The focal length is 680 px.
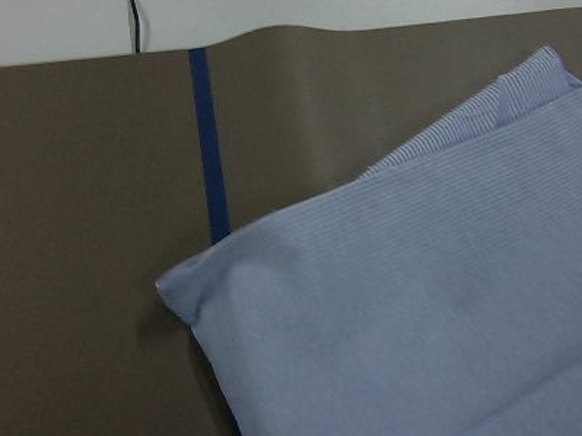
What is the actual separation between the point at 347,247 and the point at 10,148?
0.531 feet

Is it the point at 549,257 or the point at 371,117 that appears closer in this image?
the point at 549,257

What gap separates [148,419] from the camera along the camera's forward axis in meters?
0.29

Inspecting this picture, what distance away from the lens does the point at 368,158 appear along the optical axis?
37.2 centimetres

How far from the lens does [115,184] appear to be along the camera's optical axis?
331 millimetres

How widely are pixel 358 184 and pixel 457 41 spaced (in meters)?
0.15

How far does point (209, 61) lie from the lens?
0.37 m

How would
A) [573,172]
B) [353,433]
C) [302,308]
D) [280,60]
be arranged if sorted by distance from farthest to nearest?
[280,60]
[573,172]
[302,308]
[353,433]

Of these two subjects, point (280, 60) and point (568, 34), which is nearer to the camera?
point (280, 60)

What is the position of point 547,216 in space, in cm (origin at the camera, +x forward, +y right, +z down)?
(34.5, 13.4, 0.0)

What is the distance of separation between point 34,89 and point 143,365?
0.15 metres

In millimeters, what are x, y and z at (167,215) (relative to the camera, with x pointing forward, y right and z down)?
(331, -59, -2)

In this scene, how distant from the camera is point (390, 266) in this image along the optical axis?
0.32 meters

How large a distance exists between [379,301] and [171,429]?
0.342 feet

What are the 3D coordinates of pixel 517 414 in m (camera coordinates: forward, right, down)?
(0.295, 0.099, 0.087)

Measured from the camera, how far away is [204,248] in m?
0.33

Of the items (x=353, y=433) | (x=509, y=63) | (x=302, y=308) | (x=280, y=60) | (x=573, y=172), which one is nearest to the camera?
(x=353, y=433)

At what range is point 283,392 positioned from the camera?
288 mm

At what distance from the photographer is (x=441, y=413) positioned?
291 millimetres

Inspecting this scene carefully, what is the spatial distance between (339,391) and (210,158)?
0.13 meters

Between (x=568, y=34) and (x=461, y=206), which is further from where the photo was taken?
(x=568, y=34)

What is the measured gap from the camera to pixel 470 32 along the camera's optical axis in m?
0.43

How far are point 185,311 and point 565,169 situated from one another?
0.21 meters
